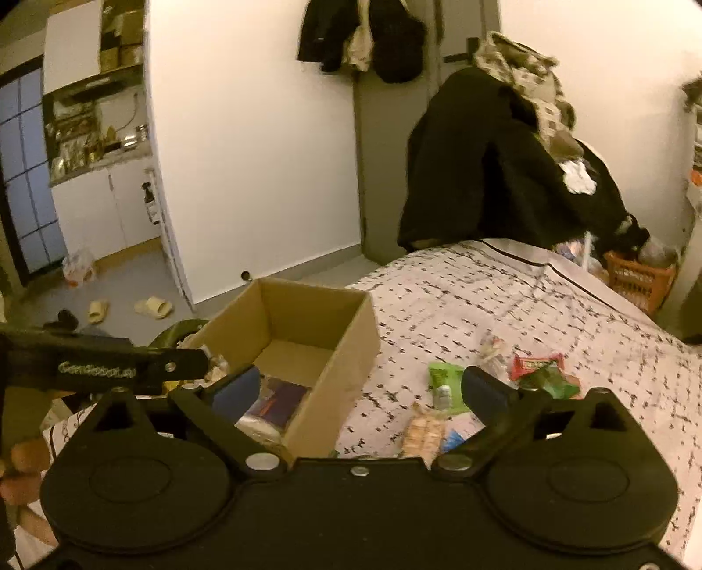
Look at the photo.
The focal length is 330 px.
**Question:** Where along the depth axis is the spot at (467,86), counting from the camera?
**Answer:** About 500mm from the camera.

**Question:** How long would a straight line from the spot at (417,439) to the spot at (528,58) be?
**Answer:** The distance is about 794mm.

**Question:** Give the 3D distance separating the spot at (467,86) and the spot at (134,514).
**Answer:** approx 668mm

**Question:** Estimate the true distance between the spot at (451,103) and the spot at (504,421).
**Answer:** Roughly 624mm in a straight line.

**Question:** The spot at (504,421) is it farther from camera than the spot at (451,103)?
**Answer:** No.

